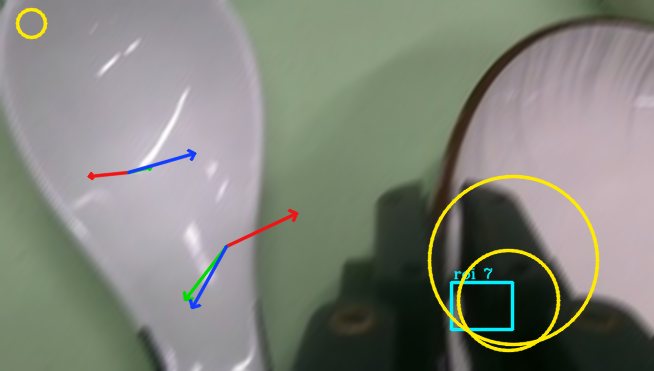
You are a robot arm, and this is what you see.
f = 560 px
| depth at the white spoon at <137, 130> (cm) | 10.4 |
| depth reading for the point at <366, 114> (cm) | 14.0 |
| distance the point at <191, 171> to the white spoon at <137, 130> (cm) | 1.2 |
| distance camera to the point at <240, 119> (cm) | 11.1 |
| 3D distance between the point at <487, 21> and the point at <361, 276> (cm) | 12.2 |
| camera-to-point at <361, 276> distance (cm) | 8.5 |
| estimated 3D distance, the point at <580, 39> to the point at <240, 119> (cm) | 8.4 |
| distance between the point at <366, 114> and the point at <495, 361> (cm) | 8.0 |
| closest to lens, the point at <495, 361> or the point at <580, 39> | point at <495, 361> |
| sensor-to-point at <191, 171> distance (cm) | 10.6 |
